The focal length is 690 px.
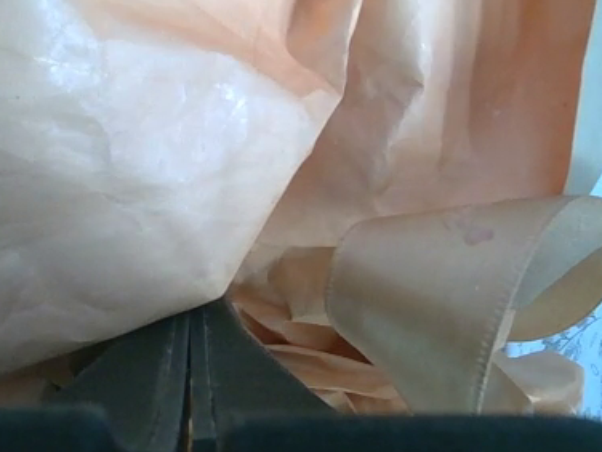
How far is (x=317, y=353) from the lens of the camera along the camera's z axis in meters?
0.14

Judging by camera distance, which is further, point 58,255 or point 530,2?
point 530,2

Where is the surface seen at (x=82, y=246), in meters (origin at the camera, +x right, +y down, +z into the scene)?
(-0.029, 0.003, 0.087)

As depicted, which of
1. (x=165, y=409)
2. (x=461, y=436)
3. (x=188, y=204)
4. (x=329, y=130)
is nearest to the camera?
(x=461, y=436)

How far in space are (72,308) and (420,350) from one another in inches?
2.09

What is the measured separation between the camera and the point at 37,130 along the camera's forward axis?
0.256ft

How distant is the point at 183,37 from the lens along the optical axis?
0.09 m

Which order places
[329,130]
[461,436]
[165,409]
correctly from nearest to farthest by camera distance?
[461,436]
[165,409]
[329,130]

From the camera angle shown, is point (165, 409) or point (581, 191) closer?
point (165, 409)

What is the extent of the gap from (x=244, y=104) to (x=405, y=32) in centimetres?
3.2

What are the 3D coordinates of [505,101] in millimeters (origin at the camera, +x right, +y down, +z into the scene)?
(35, -22, 126)

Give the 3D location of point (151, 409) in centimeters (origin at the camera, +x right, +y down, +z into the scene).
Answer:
(-1.7, 2.0, 7.5)

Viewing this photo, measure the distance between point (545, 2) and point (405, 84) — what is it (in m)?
0.03

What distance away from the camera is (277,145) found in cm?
10.4

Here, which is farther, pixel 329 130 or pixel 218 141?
pixel 329 130

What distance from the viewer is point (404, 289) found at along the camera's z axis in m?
0.11

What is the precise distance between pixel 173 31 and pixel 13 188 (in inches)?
1.17

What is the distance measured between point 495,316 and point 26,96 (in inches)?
2.72

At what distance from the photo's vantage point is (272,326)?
13.7 centimetres

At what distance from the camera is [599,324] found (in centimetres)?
37.8

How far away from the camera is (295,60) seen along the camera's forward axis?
11.0cm

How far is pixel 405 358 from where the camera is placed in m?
0.11

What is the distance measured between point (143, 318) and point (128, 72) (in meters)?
0.04
